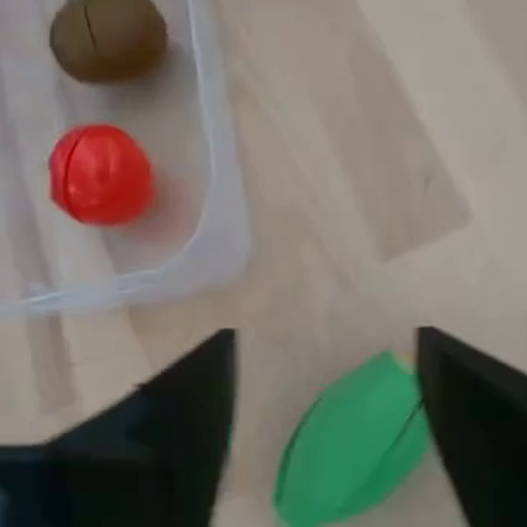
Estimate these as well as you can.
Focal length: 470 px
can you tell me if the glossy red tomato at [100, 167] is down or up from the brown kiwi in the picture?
Down
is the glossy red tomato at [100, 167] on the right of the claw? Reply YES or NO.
NO
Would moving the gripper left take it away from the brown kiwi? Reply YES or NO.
NO
